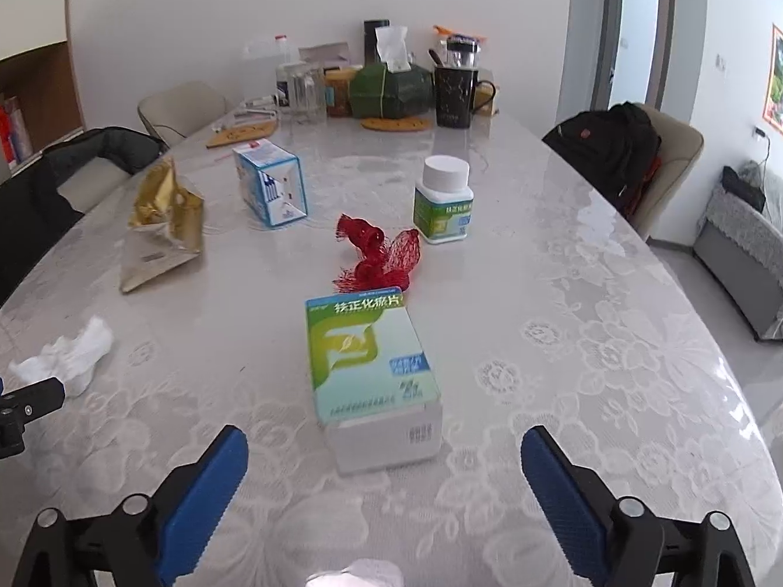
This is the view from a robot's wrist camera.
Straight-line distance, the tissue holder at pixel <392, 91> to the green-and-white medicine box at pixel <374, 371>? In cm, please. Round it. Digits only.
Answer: 65
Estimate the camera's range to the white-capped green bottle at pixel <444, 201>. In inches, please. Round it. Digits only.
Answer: 10
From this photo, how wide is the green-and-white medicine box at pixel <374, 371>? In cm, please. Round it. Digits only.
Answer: 5
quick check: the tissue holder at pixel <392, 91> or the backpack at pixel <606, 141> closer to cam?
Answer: tissue holder
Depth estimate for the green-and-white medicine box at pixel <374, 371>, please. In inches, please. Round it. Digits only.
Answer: 6
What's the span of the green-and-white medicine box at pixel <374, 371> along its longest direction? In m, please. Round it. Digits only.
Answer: 0.08
